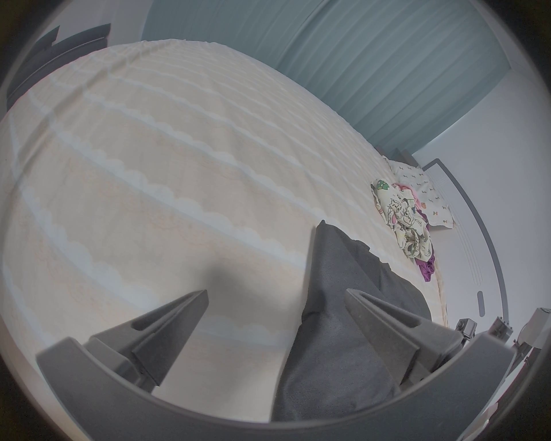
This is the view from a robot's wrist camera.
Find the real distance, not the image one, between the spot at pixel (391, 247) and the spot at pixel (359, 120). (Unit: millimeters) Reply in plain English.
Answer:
Taking depth into account, the spot at pixel (391, 247) and the spot at pixel (359, 120) are 1449 millimeters apart.
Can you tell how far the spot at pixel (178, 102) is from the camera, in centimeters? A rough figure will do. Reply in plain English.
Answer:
Along the camera's viewing axis, the spot at pixel (178, 102) is 16 centimeters out.
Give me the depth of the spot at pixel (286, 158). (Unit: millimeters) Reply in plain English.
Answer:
Along the camera's viewing axis, the spot at pixel (286, 158) is 223 millimeters out.
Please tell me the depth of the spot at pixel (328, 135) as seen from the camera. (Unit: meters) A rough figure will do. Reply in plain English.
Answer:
The spot at pixel (328, 135) lies at roughly 0.42 meters from the camera.
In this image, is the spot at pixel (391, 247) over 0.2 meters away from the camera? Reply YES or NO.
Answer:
YES
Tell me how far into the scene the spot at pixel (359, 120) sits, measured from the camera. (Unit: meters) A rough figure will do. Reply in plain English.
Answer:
The spot at pixel (359, 120) has a depth from the camera of 1.15 meters.
